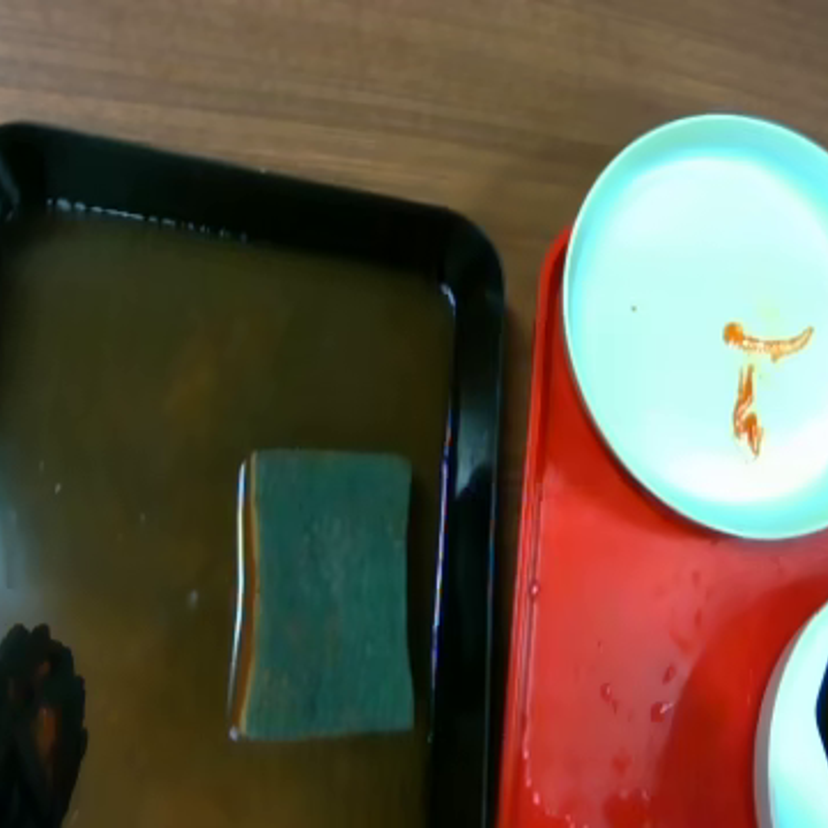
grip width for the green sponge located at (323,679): 53 mm
